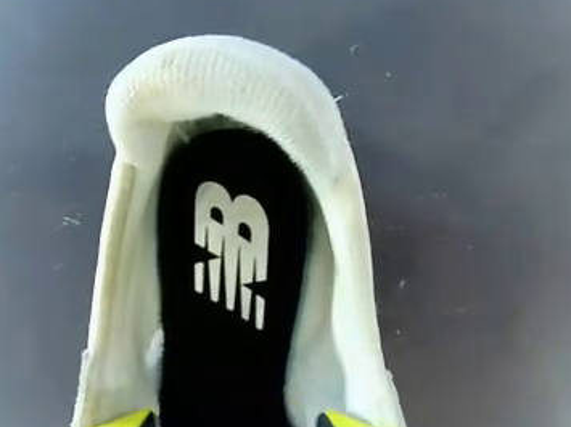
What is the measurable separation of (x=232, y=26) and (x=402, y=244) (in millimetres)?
151

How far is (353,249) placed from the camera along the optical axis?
86 millimetres

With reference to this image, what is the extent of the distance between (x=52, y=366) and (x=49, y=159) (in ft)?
0.433

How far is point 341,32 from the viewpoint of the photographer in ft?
0.566

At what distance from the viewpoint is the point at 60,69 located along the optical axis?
0.160 metres

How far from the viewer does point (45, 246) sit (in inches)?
6.39

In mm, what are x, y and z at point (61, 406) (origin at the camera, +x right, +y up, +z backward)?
(-150, -125, -164)

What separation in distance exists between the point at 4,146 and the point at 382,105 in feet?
0.738

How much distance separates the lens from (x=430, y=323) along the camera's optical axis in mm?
181

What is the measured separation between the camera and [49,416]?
0.535ft

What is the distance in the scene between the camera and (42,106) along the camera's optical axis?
16.0 centimetres

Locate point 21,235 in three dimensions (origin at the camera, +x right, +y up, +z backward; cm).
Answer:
(-15.7, -0.5, -16.1)

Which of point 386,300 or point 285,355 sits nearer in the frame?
point 285,355

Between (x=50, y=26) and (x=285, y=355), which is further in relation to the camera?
(x=50, y=26)

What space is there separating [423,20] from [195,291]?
0.672ft

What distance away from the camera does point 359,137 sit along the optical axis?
0.574 feet

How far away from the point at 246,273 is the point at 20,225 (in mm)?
148

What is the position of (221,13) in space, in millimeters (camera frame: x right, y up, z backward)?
(-31, 116, -167)

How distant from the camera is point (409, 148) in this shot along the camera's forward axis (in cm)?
17.7

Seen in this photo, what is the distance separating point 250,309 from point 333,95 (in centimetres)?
11.7

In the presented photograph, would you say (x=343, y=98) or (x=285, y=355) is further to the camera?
(x=343, y=98)
